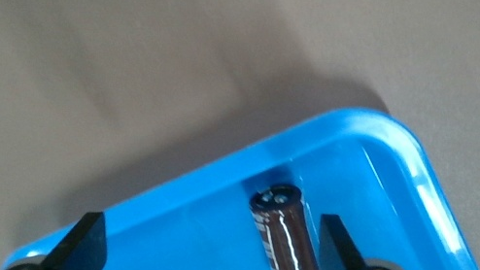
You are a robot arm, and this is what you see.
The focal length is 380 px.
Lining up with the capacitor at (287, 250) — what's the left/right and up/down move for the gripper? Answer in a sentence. The planar move that aligns the end effector with the capacitor at (287, 250) is 3.7 centimeters to the right and 2.4 centimeters down.
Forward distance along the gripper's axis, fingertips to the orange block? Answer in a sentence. This photo doesn't show any orange block.
